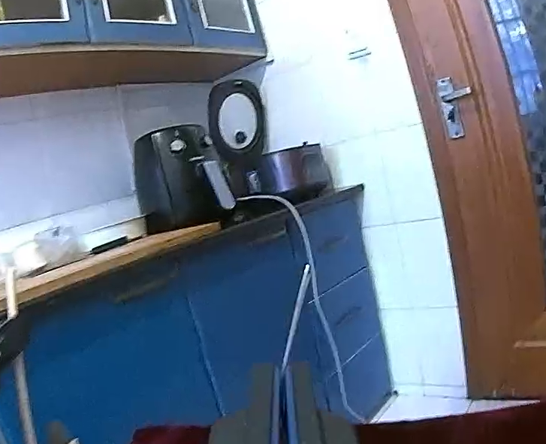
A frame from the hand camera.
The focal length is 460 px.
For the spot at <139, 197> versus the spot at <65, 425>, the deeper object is the spot at <139, 197>.
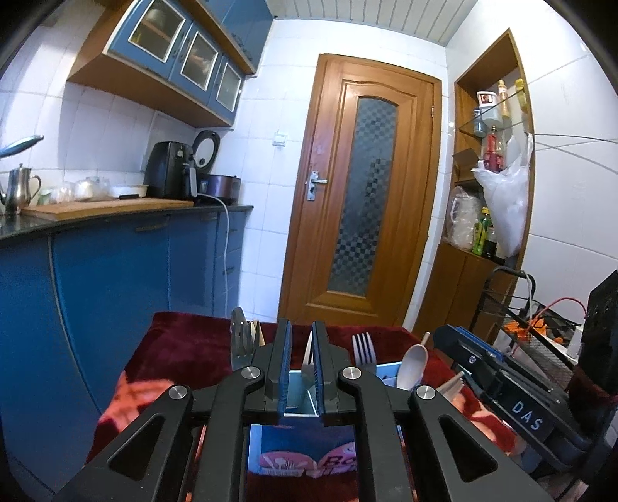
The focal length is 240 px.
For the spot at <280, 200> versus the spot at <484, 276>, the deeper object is the spot at <280, 200>.
